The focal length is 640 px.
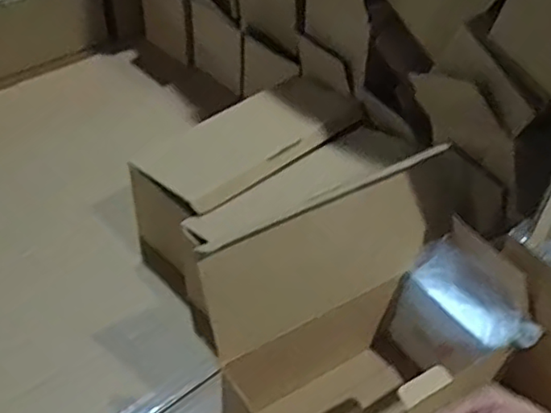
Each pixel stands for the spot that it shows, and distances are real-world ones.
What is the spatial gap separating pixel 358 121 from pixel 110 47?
40.3 centimetres

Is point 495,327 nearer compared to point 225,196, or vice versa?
point 495,327

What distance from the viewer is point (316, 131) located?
1.963 feet

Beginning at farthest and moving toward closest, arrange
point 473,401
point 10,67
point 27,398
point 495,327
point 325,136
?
point 10,67 > point 325,136 > point 27,398 > point 495,327 > point 473,401

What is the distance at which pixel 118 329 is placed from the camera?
55.6 centimetres

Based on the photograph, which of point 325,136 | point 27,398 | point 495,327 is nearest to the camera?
point 495,327

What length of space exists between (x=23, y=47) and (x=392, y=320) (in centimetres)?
55.8

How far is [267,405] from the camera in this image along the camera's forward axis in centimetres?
51.3

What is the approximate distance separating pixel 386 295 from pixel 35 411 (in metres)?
0.29

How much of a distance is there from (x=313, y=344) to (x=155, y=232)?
190 millimetres

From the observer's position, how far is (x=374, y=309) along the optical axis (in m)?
0.51

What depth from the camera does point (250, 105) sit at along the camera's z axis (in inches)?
24.51

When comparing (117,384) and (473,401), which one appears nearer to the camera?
(473,401)

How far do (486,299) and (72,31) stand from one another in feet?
2.02

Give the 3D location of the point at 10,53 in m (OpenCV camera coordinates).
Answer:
(-0.315, -0.182, 0.783)

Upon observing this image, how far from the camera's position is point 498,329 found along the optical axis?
0.46 m

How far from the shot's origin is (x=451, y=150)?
1.702ft

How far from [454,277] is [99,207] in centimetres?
35.9

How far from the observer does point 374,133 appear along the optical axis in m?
0.61

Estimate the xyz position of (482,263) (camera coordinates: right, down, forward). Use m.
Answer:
(0.161, 0.044, 0.490)

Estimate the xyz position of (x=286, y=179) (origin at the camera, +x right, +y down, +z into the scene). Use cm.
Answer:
(1.0, -2.4, 56.9)

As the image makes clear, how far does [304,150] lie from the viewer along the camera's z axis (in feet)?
1.92
